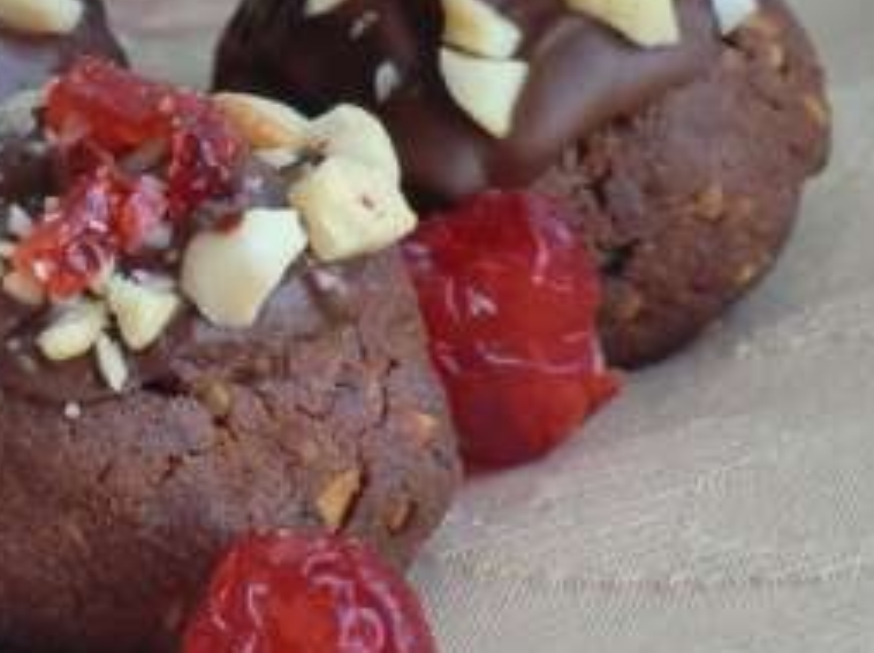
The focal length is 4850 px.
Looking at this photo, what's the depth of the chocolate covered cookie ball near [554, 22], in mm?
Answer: 275 mm
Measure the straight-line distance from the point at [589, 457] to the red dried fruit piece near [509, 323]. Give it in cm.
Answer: 1.0 cm
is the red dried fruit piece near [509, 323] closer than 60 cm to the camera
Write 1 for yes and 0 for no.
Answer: 1
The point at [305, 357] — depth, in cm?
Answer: 25.9 cm
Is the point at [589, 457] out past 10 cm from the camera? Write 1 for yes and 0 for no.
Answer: 1
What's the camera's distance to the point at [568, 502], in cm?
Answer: 27.6 cm
